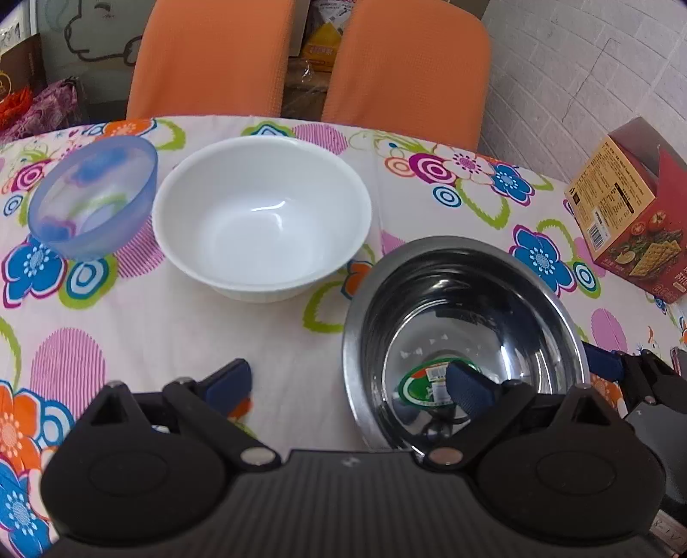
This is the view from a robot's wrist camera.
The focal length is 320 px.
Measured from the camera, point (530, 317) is 0.162 m away.
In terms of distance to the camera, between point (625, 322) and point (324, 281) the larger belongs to point (625, 322).
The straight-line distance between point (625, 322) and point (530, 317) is 0.205 m.
